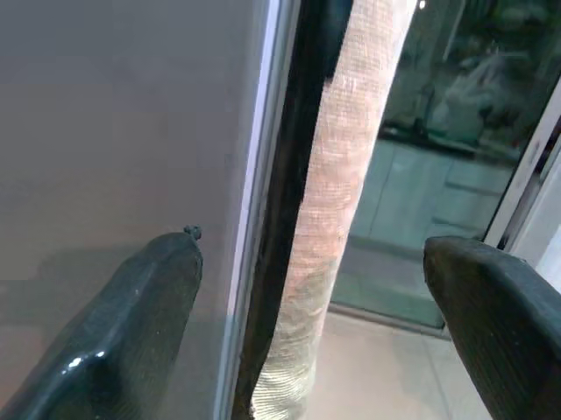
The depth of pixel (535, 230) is 108.1 centimeters.
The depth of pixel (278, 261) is 14.1 centimeters.
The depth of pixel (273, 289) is 14.7 centimeters.
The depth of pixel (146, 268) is 7.2 centimeters.
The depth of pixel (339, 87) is 11.7 centimeters.
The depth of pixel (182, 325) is 8.8 centimeters.
